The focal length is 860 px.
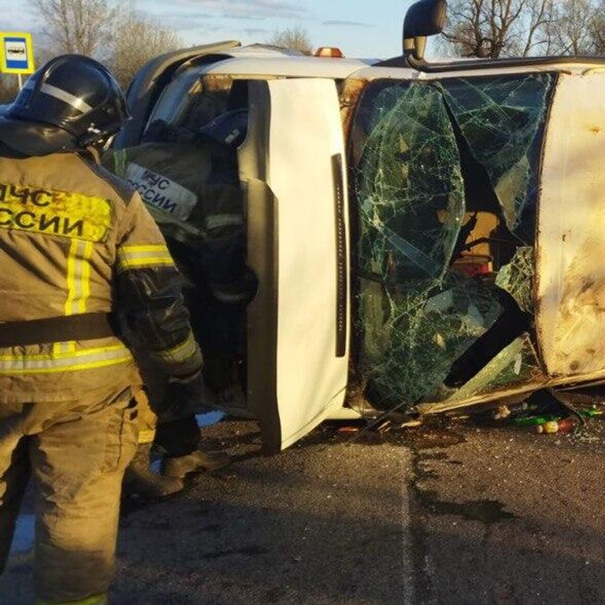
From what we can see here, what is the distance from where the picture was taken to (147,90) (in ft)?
14.9

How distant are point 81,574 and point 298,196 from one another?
5.27 feet

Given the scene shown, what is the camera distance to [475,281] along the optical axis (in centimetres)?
403

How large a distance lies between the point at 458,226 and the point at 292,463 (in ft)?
4.41

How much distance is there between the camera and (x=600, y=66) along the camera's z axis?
3.90m

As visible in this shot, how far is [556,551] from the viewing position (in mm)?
3236

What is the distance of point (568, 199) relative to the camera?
12.3ft

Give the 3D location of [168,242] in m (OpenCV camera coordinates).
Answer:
(-0.57, -0.25, 3.64)

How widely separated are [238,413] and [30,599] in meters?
1.11

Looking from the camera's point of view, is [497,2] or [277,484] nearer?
[277,484]

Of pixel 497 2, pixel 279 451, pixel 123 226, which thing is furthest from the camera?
pixel 497 2

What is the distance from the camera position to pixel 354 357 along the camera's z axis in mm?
3795

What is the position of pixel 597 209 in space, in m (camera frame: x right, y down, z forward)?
(1.31, -0.41, 3.82)

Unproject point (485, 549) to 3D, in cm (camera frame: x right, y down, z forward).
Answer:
(70, 94, 327)

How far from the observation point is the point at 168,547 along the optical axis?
3.39m

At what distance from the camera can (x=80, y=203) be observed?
8.18 feet

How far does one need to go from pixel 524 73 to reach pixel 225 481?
2.29m

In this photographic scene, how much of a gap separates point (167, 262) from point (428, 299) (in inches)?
59.9

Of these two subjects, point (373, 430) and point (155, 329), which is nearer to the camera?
point (155, 329)

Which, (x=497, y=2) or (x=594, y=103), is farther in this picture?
(x=497, y=2)

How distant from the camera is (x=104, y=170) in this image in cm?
265

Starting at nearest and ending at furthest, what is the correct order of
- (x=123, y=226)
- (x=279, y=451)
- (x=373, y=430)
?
1. (x=123, y=226)
2. (x=279, y=451)
3. (x=373, y=430)

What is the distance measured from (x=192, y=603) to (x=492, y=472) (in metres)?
1.54
